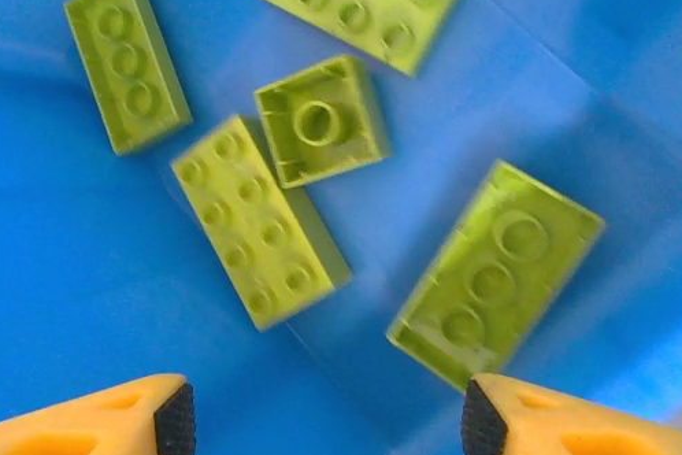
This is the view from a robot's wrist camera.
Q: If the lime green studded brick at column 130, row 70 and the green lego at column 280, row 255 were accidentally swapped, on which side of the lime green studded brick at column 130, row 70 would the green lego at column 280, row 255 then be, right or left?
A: left
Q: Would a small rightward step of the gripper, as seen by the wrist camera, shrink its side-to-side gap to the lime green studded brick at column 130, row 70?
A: no
